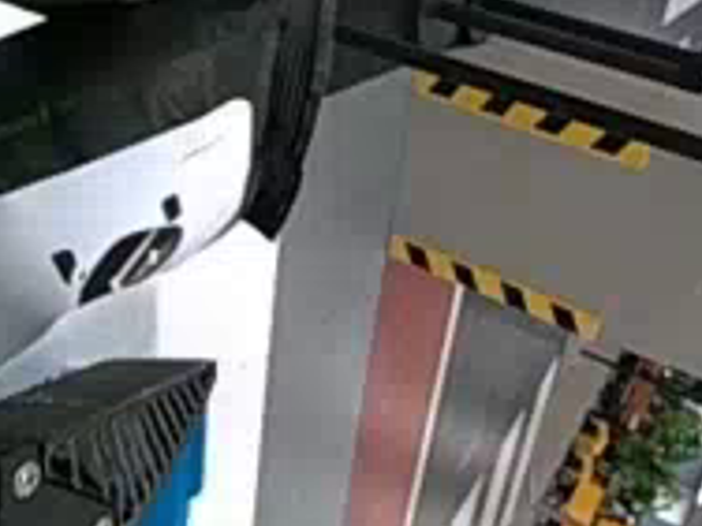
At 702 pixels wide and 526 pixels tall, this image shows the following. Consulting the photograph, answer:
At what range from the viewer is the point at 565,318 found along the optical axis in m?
2.584

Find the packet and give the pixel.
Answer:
(113, 195)

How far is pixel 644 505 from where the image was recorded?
8.863 metres

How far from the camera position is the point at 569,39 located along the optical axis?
2.362 m

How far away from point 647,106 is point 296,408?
1.519 meters

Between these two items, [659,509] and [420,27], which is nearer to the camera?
[420,27]

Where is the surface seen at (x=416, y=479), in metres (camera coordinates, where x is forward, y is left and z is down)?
(4.305, -0.357, 1.125)

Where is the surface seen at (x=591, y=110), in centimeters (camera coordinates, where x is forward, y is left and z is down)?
(160.4, -49.8, -31.7)

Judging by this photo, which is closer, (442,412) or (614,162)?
(614,162)

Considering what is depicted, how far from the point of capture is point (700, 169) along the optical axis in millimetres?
2171

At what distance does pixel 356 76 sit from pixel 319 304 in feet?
2.503

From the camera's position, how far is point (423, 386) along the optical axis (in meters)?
3.823

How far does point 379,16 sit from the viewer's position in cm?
222.6

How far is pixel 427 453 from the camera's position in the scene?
4.312m

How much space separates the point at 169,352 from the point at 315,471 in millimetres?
2591

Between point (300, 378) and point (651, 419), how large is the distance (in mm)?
7225

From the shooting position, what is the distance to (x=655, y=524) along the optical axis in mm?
9380

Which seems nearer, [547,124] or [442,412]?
[547,124]
